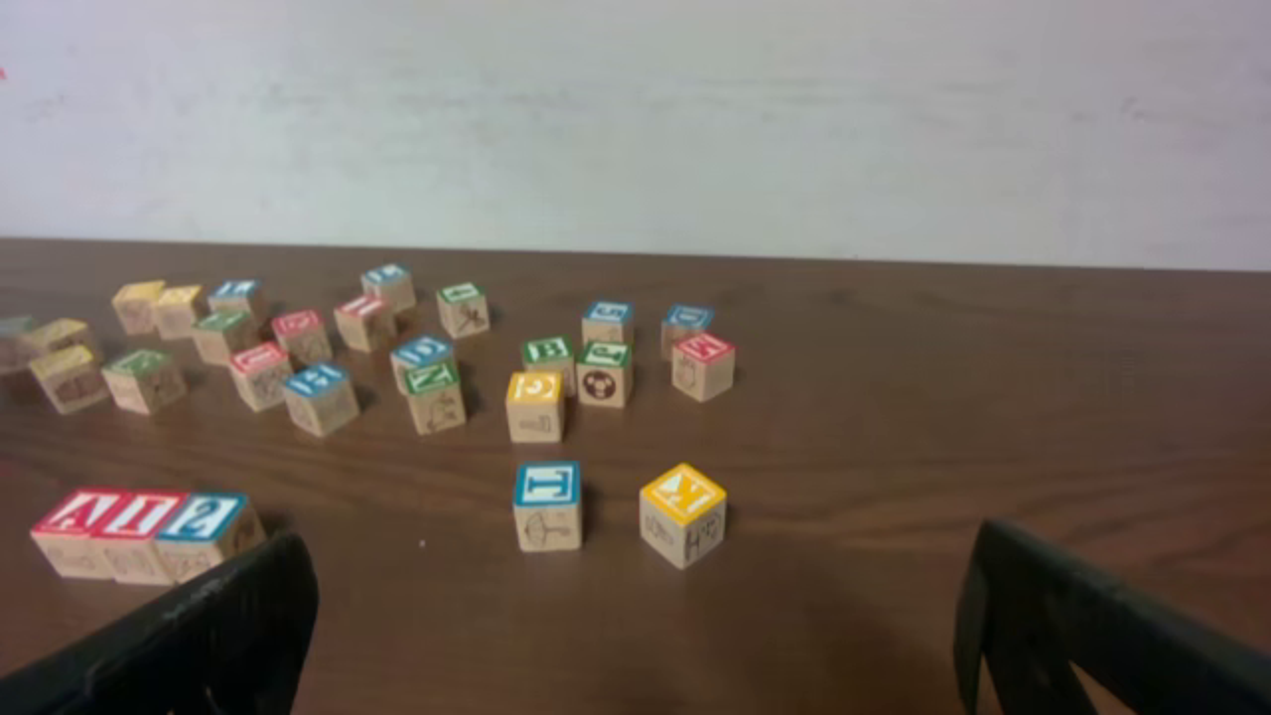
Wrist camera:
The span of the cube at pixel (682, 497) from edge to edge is 4.2 centimetres.
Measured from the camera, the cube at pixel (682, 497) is 30.0 centimetres away.
